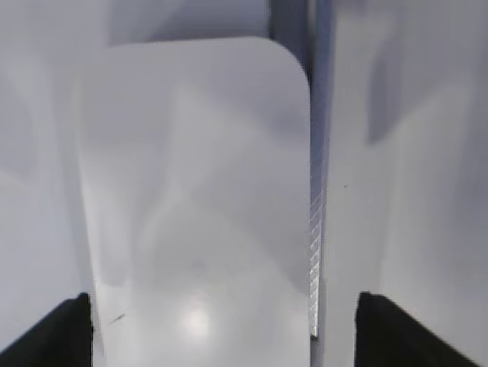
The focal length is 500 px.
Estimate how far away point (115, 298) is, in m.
0.140
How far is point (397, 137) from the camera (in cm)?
16.4
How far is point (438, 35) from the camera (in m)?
0.152
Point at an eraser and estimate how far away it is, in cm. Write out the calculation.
Position in the image: (197, 244)
Edges: (91, 251), (307, 249)
Span in the image = sqrt((307 - 91)**2 + (251 - 249)**2) = 216 px
Physical span ~ 5.9 cm
Depth = focal length * physical span / span in the image = 500 * 5.9 / 216 = 13.7 cm
